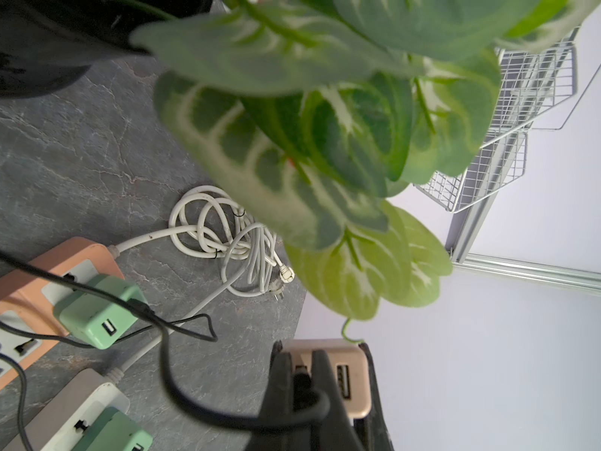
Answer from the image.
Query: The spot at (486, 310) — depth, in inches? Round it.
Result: 26
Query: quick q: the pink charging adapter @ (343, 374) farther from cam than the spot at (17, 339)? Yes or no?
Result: no
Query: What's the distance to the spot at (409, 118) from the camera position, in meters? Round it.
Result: 0.08
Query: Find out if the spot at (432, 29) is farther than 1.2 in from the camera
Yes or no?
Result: yes
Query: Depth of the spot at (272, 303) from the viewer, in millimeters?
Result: 557
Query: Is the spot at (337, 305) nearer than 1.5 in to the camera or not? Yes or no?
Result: no
